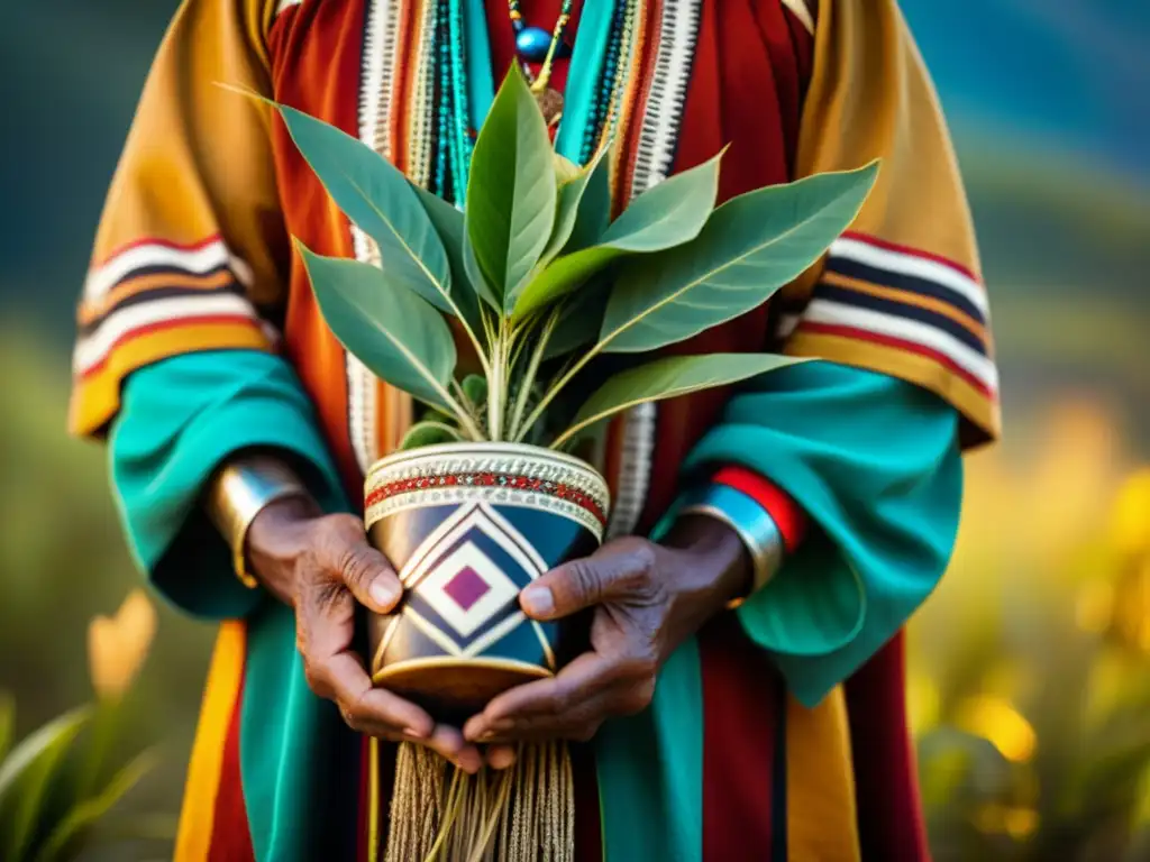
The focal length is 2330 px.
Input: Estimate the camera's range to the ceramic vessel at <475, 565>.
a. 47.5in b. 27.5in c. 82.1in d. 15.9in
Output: a. 47.5in
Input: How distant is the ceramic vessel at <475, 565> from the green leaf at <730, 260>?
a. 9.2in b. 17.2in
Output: a. 9.2in
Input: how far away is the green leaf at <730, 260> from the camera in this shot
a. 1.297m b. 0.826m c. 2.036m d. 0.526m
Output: a. 1.297m
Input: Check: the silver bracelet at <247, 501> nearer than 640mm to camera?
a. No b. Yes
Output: a. No
